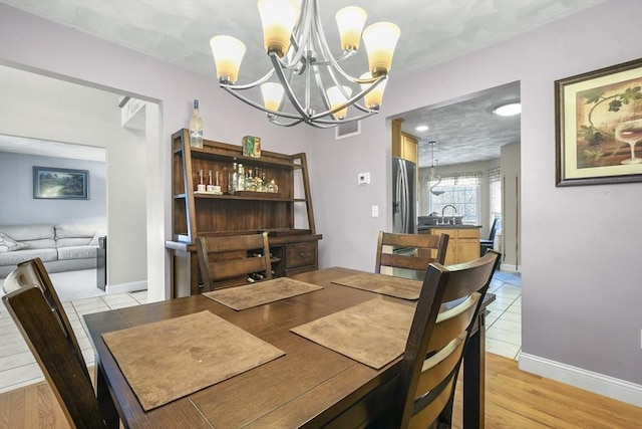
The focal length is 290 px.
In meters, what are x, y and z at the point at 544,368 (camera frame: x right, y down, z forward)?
(1.54, 1.06, 2.02)

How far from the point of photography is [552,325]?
6.56 feet

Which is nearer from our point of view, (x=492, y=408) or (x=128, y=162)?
(x=492, y=408)

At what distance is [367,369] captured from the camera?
72cm

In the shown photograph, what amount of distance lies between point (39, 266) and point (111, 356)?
0.35 meters

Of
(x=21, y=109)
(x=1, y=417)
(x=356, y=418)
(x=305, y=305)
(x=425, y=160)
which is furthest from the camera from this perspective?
(x=425, y=160)

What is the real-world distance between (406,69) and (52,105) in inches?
173

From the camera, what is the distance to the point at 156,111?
9.68 feet

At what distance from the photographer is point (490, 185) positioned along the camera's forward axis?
7199mm

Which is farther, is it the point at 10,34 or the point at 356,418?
the point at 10,34

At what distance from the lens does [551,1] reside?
69.6 inches

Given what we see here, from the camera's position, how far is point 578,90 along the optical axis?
73.6 inches

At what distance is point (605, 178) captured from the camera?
1799 mm

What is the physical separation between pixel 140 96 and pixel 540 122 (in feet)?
9.89

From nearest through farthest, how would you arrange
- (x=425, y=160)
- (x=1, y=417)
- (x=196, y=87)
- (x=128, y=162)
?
(x=1, y=417), (x=196, y=87), (x=128, y=162), (x=425, y=160)

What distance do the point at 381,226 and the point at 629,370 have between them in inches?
73.8

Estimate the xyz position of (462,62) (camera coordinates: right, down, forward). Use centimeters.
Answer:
(115, -123, 238)

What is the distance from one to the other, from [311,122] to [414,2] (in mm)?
1001

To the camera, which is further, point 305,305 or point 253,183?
point 253,183

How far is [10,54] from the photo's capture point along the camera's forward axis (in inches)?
71.9

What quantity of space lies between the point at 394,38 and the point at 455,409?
6.55 feet

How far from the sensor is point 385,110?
113 inches

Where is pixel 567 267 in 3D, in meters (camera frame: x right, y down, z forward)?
(1.63, 0.35, 1.94)
